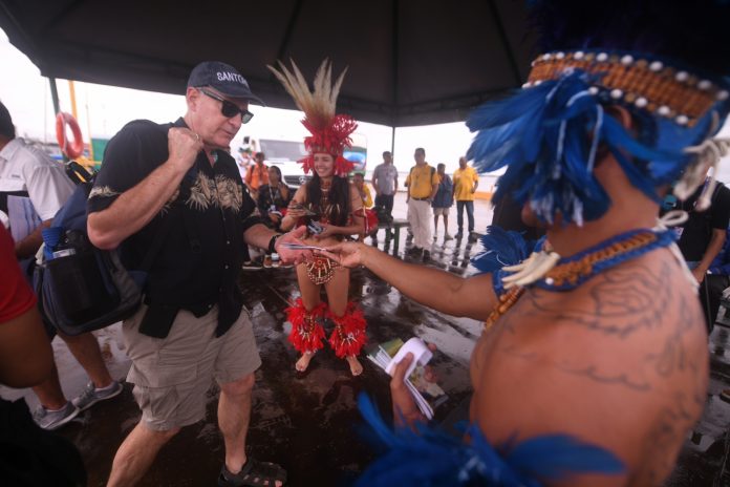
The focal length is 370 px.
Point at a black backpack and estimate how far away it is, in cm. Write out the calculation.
Pixel: (86, 274)
Edges: (76, 169), (94, 329)
Size in the image = √((94 − 76)² + (329 − 169)²) = 161 px
True size ≈ 37.2 cm
Distance = focal length × true size ÷ size in the image = 370 × 37.2 ÷ 161 = 85.5 cm
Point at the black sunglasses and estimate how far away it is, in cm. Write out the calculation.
Pixel: (229, 107)
Edges: (198, 88), (250, 121)
Size in the image = √((250 − 198)² + (121 − 88)²) = 62 px
True size ≈ 15.9 cm
Distance = focal length × true size ÷ size in the image = 370 × 15.9 ÷ 62 = 94.9 cm
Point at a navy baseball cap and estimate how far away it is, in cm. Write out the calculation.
Pixel: (221, 80)
Edges: (193, 68), (264, 103)
Size in the image = √((264 − 193)² + (103 − 68)²) = 79 px
True size ≈ 20.4 cm
Distance = focal length × true size ÷ size in the image = 370 × 20.4 ÷ 79 = 95.5 cm
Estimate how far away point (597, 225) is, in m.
0.503
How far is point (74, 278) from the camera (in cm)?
84.9
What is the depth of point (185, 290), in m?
0.893
